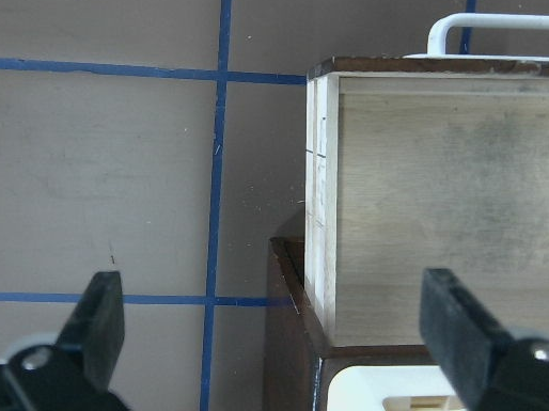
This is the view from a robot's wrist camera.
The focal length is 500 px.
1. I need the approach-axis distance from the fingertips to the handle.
Around 225mm.
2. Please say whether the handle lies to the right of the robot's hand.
Yes.
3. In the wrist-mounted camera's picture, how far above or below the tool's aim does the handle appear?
90mm up.
